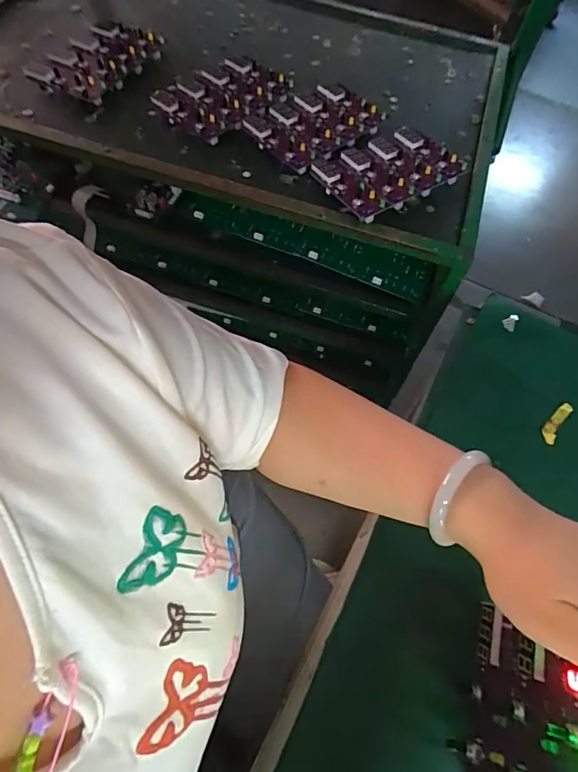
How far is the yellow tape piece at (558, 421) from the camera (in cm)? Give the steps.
Opposite edges: (567, 402), (544, 442)
Actual span ≈ 4.7 cm
Apparent span = sqrt((567 - 544)^2 + (442 - 402)^2) = 46 px
Focal length ≈ 440 px
Distance from the camera = focal length * actual span / apparent span = 440 * 4.7 / 46 = 45.0 cm
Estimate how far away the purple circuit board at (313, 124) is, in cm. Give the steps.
Opposite edges: (242, 129), (383, 115)
Actual span ≈ 19.9 cm
Apparent span = sqrt((383 - 242)^2 + (129 - 115)^2) = 142 px
Distance from the camera = focal length * actual span / apparent span = 440 * 19.9 / 142 = 61.7 cm
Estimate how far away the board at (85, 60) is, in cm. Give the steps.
Opposite edges: (24, 73), (163, 38)
Actual span ≈ 21.9 cm
Apparent span = sqrt((163 - 24)^2 + (73 - 38)^2) = 143 px
Distance from the camera = focal length * actual span / apparent span = 440 * 21.9 / 143 = 67.4 cm
